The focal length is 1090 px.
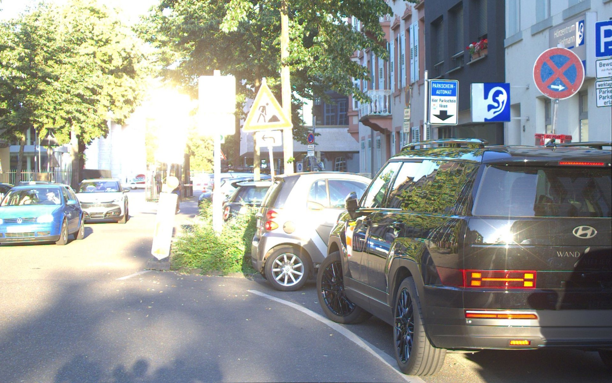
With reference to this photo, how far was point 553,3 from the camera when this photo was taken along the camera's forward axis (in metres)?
22.1

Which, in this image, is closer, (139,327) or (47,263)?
(139,327)

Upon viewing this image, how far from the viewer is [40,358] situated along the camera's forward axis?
8.89m

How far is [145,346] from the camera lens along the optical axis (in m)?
9.44

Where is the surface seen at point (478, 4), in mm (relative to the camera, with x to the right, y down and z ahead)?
(4347, -4518, 27237)

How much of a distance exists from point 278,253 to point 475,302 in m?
7.24

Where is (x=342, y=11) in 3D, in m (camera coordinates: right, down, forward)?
(0.69, -3.15, 19.68)

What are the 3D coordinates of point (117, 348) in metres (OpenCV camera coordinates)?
(-1.61, 1.37, 9.43)

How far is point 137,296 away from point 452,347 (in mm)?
6501

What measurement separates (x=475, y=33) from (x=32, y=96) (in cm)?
2225

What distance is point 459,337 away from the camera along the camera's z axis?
289 inches

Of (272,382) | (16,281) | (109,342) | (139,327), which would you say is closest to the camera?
(272,382)

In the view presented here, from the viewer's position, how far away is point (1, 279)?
16.1 meters

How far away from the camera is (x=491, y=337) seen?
23.5 ft

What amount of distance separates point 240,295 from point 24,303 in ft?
8.61

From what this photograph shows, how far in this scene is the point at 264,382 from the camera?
26.0 ft

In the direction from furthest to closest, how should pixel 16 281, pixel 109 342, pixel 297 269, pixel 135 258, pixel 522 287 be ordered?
pixel 135 258, pixel 16 281, pixel 297 269, pixel 109 342, pixel 522 287

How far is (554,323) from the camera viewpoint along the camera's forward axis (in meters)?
7.19

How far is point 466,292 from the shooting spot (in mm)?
7167

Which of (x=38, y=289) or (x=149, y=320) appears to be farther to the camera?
(x=38, y=289)

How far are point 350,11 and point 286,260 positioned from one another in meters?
7.34

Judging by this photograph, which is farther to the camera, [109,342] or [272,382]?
[109,342]

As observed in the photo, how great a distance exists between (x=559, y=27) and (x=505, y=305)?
49.0 feet
